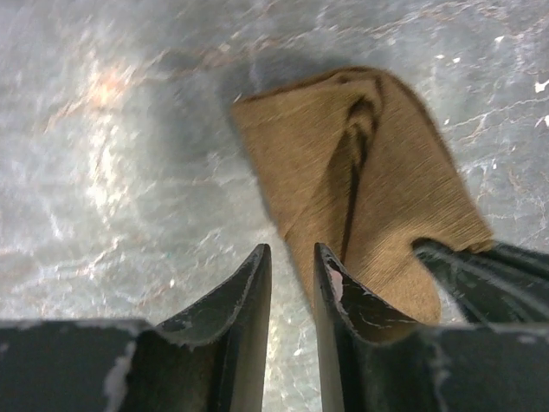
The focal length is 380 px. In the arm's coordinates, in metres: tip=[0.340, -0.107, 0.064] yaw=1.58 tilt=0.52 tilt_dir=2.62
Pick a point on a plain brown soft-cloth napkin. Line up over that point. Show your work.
Plain brown soft-cloth napkin: pixel (362, 186)
Spot straight below the gripper: (268, 209)
Error right in the picture: about 0.039 m
Error up in the picture: about 0.016 m
Picture right, in the arm's axes = (cos(yaw), sin(yaw)) = (cos(1.58), sin(1.58)) = (-0.009, 1.000)
Picture up, in the arm's axes = (-sin(yaw), cos(yaw)) = (-1.000, -0.009)
Move = error right * picture right + error up * picture up = 0.039 * (-0.009, 1.000) + 0.016 * (-1.000, -0.009) = (-0.016, 0.039) m
New position = tip + move = (0.340, -0.107) + (-0.016, 0.039) = (0.324, -0.068) m
Distance to move = sqrt((-0.016)^2 + 0.039^2) = 0.042 m
Lined up to begin with (within 0.02 m)? 0.042 >= 0.02, so no
